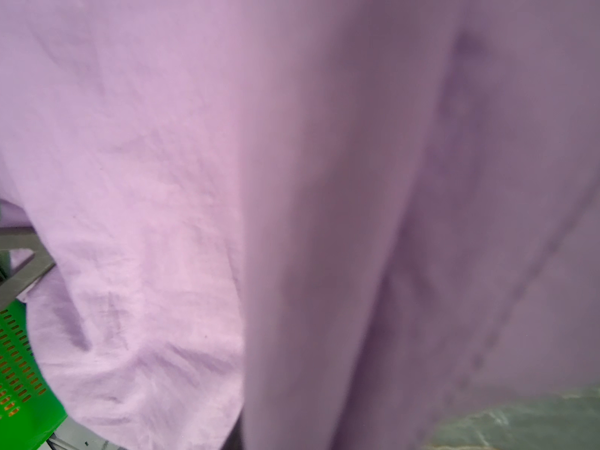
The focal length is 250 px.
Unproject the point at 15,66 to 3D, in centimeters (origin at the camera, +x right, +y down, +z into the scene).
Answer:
(-11.6, -6.1, 9.6)

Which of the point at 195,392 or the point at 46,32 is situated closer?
the point at 46,32

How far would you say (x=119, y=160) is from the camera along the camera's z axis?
99mm

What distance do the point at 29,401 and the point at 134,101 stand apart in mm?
356

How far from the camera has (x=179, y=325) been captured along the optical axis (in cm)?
11.8

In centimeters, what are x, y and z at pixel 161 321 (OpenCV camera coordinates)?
(-6.9, 4.5, 12.2)

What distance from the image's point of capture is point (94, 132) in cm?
9.7

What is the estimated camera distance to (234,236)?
3.83 inches

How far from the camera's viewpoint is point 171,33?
0.080 meters

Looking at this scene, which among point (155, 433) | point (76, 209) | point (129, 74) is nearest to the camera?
point (129, 74)

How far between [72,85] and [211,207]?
72 millimetres

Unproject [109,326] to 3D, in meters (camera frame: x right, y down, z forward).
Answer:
(-0.099, 0.049, 0.126)

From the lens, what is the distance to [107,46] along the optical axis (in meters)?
0.087

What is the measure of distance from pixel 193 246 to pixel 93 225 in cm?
5.4

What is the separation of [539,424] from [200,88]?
160mm

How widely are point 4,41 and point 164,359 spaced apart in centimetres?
14.3

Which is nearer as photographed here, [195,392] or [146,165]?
[146,165]

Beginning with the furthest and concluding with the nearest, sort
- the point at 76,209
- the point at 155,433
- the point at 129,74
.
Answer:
the point at 155,433 > the point at 76,209 > the point at 129,74

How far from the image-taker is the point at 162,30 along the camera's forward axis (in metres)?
0.080

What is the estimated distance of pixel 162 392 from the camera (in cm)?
12.6

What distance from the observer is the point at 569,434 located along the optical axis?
90 millimetres

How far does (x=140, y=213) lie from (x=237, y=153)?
0.053 m

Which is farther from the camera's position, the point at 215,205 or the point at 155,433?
the point at 155,433
